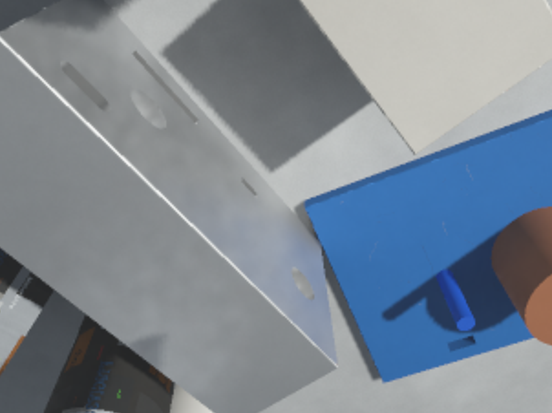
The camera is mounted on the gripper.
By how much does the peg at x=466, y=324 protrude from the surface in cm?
4.1 cm
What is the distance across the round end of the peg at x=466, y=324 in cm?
0.9 cm
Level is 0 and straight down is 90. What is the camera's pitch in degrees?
61 degrees
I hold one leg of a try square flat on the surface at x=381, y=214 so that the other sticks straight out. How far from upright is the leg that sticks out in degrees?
0 degrees
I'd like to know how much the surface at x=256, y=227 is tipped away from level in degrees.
90 degrees
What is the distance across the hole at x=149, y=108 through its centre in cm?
1.9 cm
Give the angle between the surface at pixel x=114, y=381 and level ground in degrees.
90 degrees
